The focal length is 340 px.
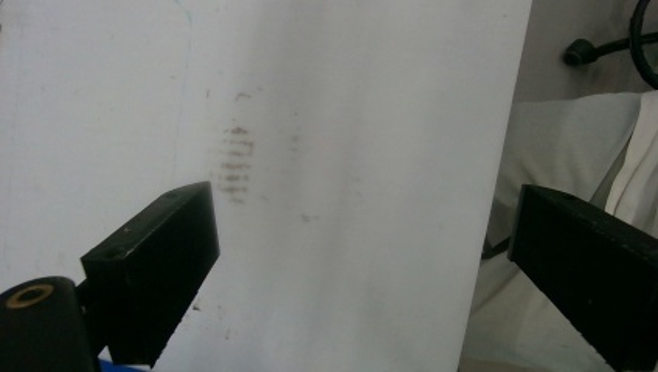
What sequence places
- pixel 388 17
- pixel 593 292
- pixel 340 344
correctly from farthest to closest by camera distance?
pixel 340 344 → pixel 388 17 → pixel 593 292

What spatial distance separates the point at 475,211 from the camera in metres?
0.30

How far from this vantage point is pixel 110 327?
2.60 inches

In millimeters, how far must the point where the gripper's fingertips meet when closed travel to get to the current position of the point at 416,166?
204

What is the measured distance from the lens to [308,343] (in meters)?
0.32

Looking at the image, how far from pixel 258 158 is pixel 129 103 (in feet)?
0.47

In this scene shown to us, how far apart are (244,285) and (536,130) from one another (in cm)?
38.9

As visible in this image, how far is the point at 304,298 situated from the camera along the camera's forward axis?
32.1cm

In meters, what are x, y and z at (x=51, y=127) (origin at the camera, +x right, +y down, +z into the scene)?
(-0.283, -0.060, 0.340)

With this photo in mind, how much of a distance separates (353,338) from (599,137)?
0.37 meters

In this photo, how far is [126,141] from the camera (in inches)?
13.09

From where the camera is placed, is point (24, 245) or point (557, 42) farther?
point (557, 42)

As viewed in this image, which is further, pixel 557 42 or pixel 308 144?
pixel 557 42

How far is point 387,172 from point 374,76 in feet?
0.29

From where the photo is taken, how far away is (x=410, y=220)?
30.7cm

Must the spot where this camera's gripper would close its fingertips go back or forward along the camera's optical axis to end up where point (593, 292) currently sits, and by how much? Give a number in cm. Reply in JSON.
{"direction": "back", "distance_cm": 4.4}

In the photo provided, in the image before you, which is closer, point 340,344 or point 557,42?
point 340,344

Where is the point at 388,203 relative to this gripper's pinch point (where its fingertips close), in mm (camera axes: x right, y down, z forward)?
(45, 8, 194)

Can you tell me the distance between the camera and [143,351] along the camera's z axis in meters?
0.07

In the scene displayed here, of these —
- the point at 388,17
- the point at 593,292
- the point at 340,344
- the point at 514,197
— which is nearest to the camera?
the point at 593,292

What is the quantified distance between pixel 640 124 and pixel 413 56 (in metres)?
0.30

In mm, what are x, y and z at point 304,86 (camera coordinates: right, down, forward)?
(-22, -93, 310)

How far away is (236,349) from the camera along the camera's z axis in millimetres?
332

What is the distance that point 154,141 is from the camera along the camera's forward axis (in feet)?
1.08

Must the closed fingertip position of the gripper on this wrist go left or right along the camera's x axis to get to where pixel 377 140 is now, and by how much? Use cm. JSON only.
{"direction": "right", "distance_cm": 3.4}

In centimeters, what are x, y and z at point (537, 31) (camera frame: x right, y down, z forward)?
(56.1, -41.7, 89.9)

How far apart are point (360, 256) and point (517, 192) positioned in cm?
26.3
